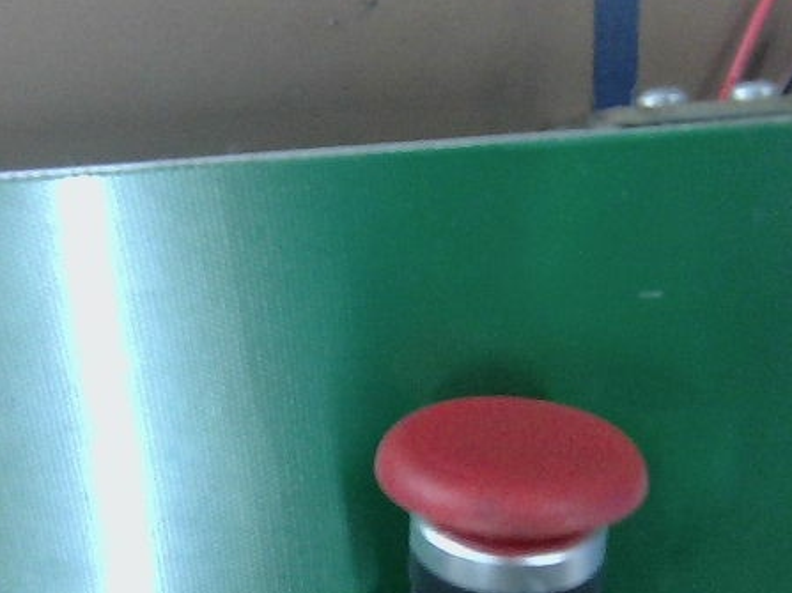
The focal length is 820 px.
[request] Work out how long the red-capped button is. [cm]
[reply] about 4.1 cm
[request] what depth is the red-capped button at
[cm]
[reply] about 12.1 cm
